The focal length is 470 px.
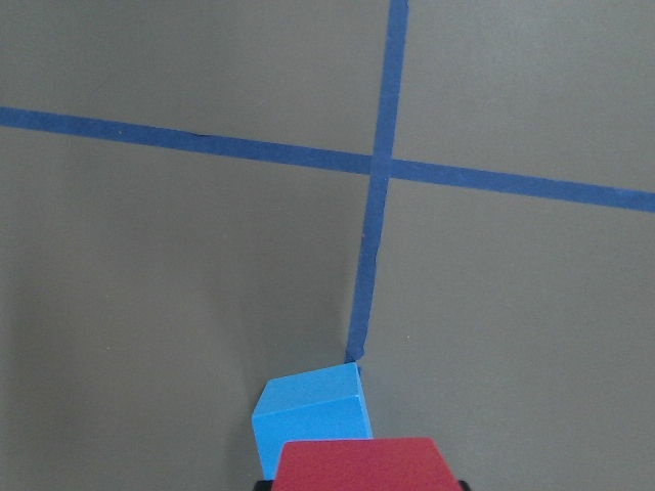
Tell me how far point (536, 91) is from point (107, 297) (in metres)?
0.247

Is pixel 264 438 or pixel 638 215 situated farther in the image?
pixel 638 215

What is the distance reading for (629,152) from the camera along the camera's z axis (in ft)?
0.795

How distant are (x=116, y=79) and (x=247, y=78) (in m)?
0.068

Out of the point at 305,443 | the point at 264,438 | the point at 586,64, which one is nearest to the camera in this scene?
the point at 305,443

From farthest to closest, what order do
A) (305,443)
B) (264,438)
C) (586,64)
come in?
(586,64)
(264,438)
(305,443)

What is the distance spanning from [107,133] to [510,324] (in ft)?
0.762

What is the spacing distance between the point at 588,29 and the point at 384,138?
0.383ft

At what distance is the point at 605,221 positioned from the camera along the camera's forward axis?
0.244 m

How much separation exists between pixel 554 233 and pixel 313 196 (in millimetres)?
126

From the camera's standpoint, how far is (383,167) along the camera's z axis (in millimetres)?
245

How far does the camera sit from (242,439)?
0.835ft

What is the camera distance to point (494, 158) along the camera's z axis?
244 millimetres

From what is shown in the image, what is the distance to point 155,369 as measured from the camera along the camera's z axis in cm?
25.3

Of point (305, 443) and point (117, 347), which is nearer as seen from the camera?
point (305, 443)

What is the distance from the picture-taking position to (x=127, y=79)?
9.67 inches

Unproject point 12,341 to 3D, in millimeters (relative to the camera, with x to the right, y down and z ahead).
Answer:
(-169, 50, 254)

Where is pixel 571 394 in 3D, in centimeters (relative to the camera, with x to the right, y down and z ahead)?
(12.8, 7.7, 24.9)

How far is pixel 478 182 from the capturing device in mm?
245

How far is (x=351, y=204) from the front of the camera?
0.247 m

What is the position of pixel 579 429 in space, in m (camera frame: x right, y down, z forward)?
(0.133, 0.096, 0.250)

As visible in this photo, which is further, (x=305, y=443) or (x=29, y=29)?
(x=29, y=29)

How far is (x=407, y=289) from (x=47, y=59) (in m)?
0.223
